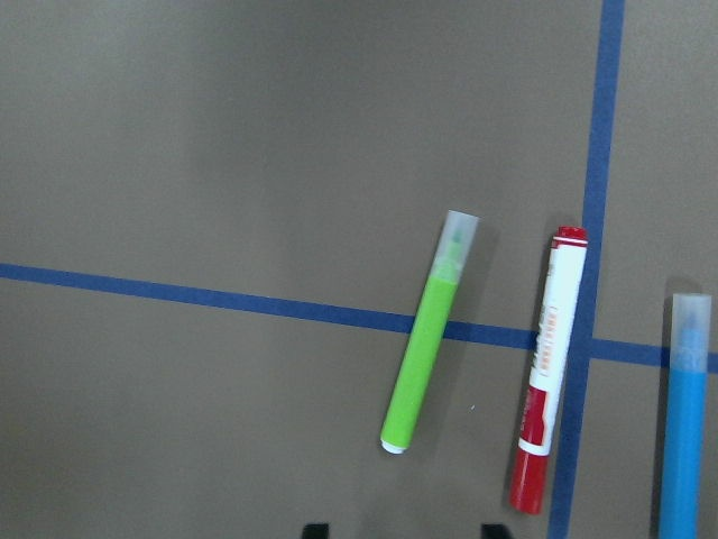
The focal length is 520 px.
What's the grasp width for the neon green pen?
It's about 17 millimetres across.
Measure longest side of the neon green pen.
Around 134 millimetres, longest side.
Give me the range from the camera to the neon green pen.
Looks like 272 millimetres.
